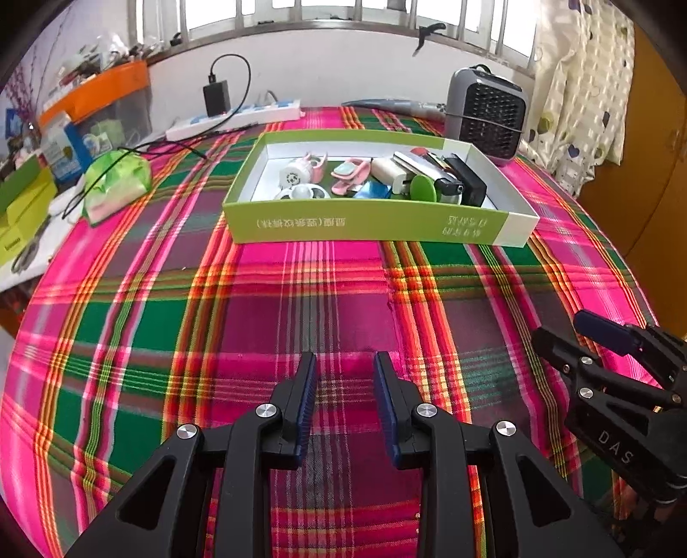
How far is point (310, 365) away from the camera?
4.23 inches

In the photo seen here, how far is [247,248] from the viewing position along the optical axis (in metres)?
0.177

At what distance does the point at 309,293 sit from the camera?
0.508ft

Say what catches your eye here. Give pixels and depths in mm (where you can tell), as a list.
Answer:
- black charger (466, 178)
- green disc (423, 189): 192 mm

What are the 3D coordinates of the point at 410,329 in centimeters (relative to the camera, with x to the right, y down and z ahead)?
(3.8, 2.1, 14.2)

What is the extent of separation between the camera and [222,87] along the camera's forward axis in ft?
1.048

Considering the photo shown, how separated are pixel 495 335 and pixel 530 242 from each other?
0.404 feet

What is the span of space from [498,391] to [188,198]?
0.989ft

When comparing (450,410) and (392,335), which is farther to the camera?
(392,335)

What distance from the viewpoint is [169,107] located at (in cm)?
44.1

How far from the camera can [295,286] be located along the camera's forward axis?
0.517 feet

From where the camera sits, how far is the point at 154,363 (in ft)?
0.398

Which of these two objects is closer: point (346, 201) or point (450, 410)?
point (450, 410)

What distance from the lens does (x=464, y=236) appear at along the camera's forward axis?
182 mm

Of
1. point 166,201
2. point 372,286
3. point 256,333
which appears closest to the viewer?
point 256,333

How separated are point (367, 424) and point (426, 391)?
0.033 metres

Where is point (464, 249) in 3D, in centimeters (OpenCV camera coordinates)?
(9.3, -3.3, 18.5)

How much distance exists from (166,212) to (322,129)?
0.181m
